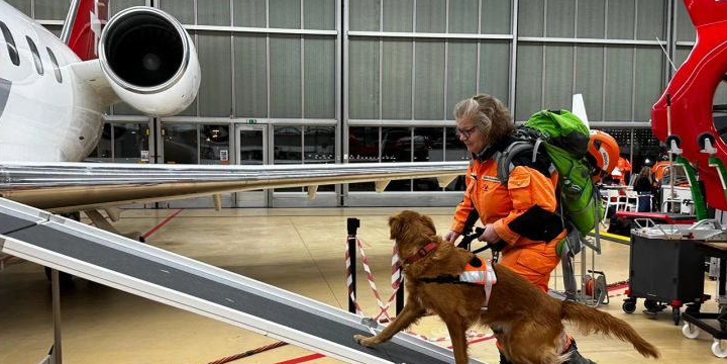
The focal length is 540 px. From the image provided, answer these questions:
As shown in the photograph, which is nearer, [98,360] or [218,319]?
[218,319]

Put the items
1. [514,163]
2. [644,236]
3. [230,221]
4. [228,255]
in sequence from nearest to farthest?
[514,163]
[644,236]
[228,255]
[230,221]

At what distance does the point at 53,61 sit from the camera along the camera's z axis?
737 cm

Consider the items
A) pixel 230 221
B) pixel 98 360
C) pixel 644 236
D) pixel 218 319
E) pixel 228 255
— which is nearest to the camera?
pixel 218 319

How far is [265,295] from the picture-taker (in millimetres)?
2839

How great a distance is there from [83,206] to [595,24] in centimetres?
1890

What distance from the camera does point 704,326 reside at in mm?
4998

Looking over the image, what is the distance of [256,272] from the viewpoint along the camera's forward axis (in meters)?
8.19

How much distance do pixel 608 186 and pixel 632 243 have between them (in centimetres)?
990

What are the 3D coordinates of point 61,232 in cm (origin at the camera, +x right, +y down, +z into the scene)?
(-145, 24, 252)

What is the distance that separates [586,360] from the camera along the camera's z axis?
2.84 metres

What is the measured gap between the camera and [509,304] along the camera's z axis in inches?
98.4

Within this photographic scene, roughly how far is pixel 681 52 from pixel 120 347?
22.0 metres

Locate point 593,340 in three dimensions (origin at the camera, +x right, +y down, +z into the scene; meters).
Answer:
(2.27, 1.57, 5.37)

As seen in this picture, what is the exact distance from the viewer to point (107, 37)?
8.10 meters

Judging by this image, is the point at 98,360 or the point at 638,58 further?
the point at 638,58

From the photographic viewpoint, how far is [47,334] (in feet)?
16.9

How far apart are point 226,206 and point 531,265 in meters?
16.0

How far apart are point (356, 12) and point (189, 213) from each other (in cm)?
874

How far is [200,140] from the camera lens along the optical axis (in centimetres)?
1792

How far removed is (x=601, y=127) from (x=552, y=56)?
3136mm

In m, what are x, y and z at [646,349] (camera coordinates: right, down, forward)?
(1.33, 0.79, 2.56)

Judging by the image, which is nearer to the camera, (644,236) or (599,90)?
(644,236)
